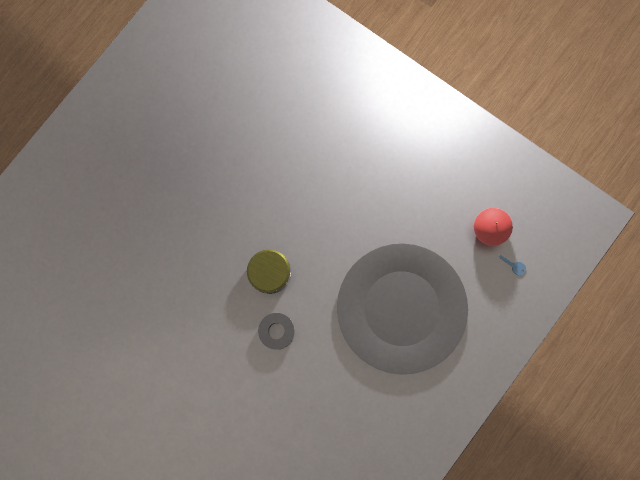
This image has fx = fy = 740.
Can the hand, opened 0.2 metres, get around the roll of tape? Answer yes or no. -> yes
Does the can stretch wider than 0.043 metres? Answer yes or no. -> yes
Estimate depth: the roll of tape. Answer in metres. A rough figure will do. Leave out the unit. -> 1.4
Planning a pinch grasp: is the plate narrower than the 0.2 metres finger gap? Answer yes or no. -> no
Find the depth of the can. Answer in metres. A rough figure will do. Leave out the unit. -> 1.4
